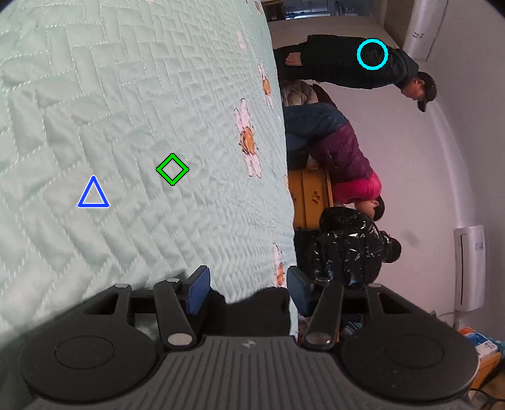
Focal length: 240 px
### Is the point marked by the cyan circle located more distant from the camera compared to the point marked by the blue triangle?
yes

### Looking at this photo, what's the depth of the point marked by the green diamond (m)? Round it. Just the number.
0.16

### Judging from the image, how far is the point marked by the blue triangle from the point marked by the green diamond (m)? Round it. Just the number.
0.08

